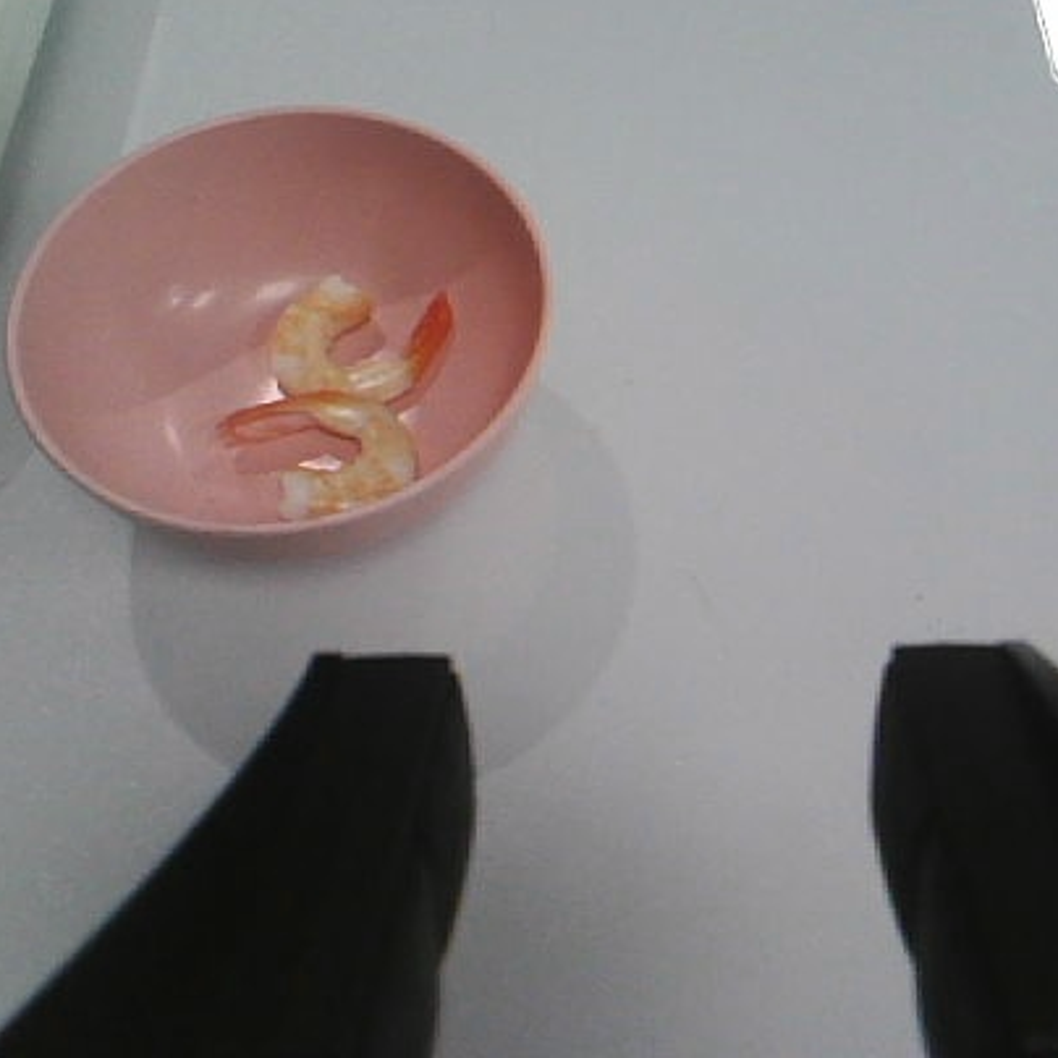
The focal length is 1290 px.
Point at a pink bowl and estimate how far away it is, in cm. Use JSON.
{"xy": [150, 297], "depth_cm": 35.8}
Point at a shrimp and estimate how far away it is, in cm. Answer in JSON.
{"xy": [315, 493], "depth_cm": 34.6}
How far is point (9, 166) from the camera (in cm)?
42.2
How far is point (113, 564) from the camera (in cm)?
35.2
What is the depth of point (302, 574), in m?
0.35
